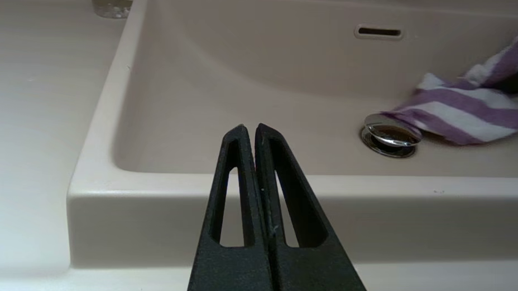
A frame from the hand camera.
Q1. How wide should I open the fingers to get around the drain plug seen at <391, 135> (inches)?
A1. The physical width of the drain plug seen at <391, 135> comes out to 2.4 in.

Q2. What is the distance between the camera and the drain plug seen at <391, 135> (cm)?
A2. The drain plug seen at <391, 135> lies at roughly 41.3 cm from the camera.

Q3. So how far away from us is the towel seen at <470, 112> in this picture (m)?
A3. The towel seen at <470, 112> lies at roughly 0.403 m from the camera.

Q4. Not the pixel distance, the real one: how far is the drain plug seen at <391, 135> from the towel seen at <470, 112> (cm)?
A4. The 3D distance between the drain plug seen at <391, 135> and the towel seen at <470, 112> comes to 8.9 cm.

